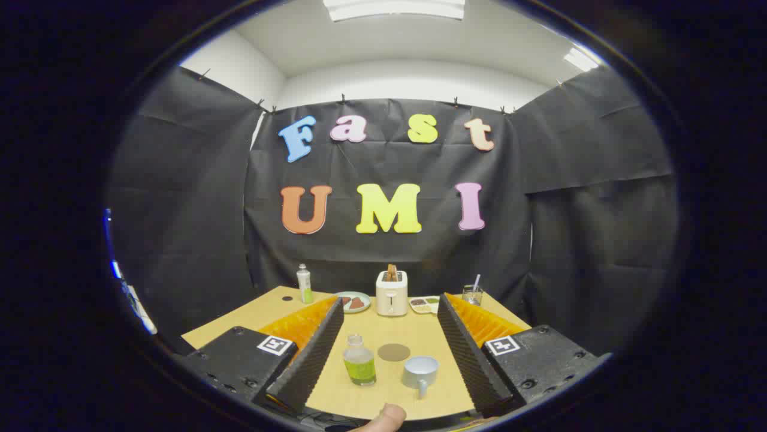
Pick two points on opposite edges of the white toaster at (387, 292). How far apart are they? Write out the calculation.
Real size ≈ 11.9 cm
Edges: (376, 293), (407, 292)
Size in pixels = √((407 − 376)² + (293 − 292)²) = 31 px
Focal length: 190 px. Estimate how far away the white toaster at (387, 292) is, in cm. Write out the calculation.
Depth = focal length × real size ÷ size in pixels = 190 × 11.9 ÷ 31 = 72.9 cm
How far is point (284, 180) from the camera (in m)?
1.04
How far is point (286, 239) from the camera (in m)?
1.00
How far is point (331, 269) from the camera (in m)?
0.99
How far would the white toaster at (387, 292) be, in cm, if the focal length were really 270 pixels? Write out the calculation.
Depth = focal length × real size ÷ size in pixels = 270 × 11.9 ÷ 31 = 103.6 cm
